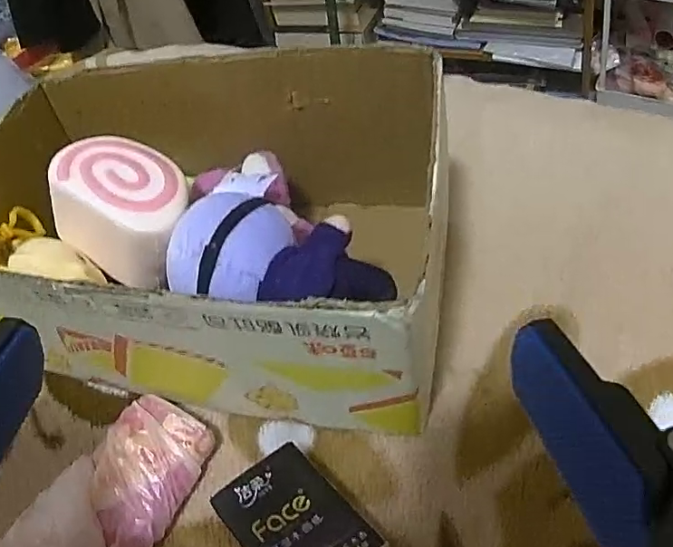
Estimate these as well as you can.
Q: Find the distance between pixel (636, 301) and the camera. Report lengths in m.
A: About 0.268 m.
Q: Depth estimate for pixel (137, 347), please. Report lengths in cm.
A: It's 22.4 cm away.
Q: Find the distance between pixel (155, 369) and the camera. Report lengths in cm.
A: 24.0 cm from the camera.
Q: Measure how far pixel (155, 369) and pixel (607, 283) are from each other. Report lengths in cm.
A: Somewhere around 23.1 cm.
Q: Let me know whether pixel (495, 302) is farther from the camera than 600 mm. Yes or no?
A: No
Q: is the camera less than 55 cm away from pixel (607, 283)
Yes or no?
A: Yes
